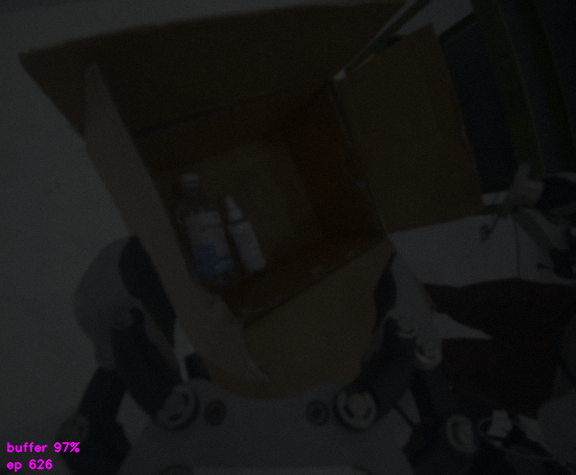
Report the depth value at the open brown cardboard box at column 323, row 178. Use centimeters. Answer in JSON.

{"value_cm": 43.1}

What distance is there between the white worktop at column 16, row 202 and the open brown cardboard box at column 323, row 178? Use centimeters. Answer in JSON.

{"value_cm": 46.8}

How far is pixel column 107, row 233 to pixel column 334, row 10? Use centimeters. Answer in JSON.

{"value_cm": 38.8}

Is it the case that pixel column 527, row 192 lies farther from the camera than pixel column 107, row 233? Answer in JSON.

{"value": false}

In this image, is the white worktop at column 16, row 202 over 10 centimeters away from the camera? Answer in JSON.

{"value": true}

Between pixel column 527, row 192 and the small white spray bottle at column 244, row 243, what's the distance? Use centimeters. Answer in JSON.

{"value_cm": 35.1}

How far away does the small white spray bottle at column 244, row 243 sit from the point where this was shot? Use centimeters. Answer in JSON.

{"value_cm": 40.1}

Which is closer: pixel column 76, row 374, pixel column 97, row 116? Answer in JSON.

{"value": "pixel column 97, row 116"}

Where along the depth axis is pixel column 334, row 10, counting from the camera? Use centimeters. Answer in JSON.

{"value_cm": 18.5}

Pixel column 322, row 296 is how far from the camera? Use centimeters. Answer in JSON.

{"value_cm": 30.5}

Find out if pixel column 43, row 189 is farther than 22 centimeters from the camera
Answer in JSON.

{"value": true}

